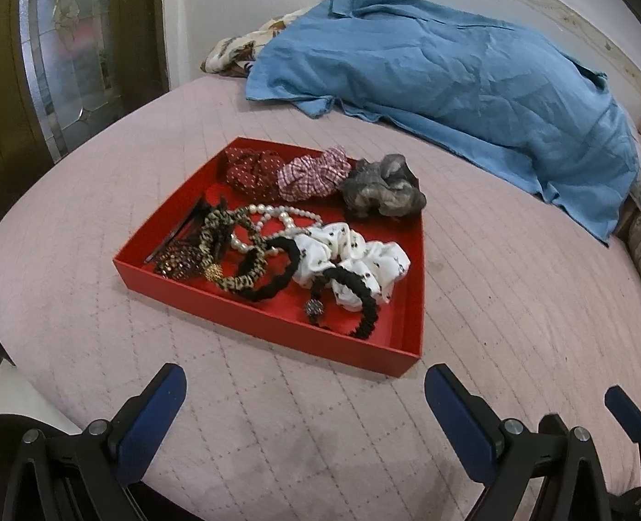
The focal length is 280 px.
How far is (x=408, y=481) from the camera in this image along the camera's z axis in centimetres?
13.6

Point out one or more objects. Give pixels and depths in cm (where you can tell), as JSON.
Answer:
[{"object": "floor", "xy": [10, 399]}, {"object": "leopard-print band", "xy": [235, 252]}, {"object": "pearl string", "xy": [268, 213]}, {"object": "pink checked scrunchie", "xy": [313, 176], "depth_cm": 27.1}, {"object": "glass-panelled door", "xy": [65, 68]}, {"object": "white dotted scrunchie", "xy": [355, 256], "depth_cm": 22.7}]

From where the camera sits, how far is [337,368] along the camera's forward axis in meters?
0.185

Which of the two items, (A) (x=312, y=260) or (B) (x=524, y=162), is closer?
(A) (x=312, y=260)

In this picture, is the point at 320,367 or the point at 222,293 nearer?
the point at 320,367

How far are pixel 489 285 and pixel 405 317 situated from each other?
0.130 m

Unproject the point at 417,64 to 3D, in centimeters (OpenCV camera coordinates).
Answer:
(20.5, -41.2, 46.0)

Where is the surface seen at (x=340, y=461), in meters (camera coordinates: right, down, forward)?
(0.014, 0.124, 0.144)

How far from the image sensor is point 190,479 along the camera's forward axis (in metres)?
0.123

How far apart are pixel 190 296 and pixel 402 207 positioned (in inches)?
7.60

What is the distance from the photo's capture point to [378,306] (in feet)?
0.736

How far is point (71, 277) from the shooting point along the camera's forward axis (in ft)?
0.657

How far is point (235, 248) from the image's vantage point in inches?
9.38

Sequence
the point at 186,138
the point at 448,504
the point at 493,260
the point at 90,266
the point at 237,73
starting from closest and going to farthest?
the point at 448,504 → the point at 90,266 → the point at 493,260 → the point at 186,138 → the point at 237,73

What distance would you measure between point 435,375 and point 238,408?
0.127 metres

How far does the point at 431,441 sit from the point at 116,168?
511 millimetres

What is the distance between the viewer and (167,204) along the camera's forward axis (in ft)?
0.760

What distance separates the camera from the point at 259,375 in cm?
17.5
